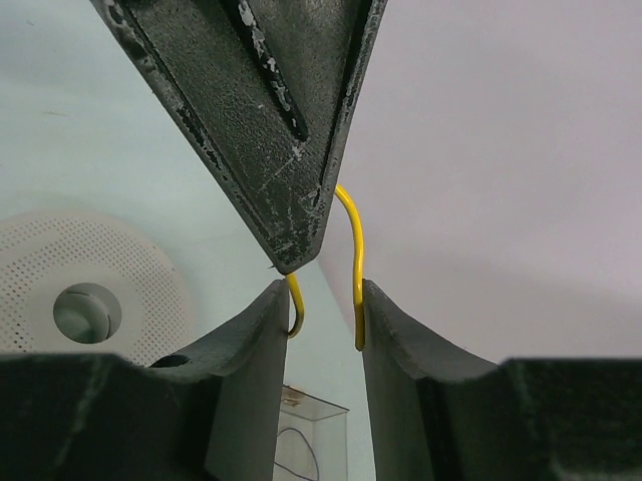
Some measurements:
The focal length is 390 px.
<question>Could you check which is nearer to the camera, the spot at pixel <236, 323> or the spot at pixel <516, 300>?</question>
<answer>the spot at pixel <236, 323></answer>
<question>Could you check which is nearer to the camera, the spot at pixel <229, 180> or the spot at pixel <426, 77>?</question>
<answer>the spot at pixel <229, 180></answer>
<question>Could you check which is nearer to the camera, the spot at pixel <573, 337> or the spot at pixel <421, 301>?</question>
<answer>the spot at pixel <573, 337></answer>
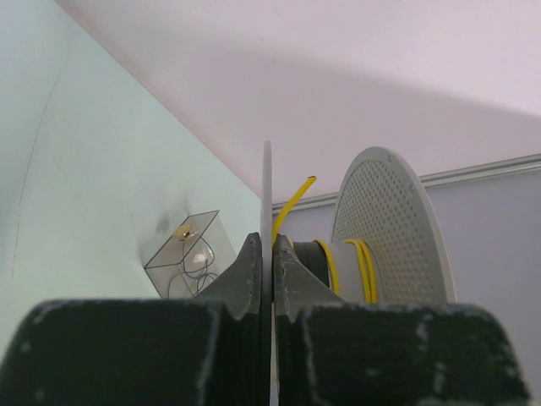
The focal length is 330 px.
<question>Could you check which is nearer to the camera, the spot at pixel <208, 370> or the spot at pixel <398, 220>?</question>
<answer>the spot at pixel <208, 370></answer>
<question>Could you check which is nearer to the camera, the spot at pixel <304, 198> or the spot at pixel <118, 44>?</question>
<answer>the spot at pixel <118, 44></answer>
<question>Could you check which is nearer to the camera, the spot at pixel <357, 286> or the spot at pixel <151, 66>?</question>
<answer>the spot at pixel <357, 286></answer>
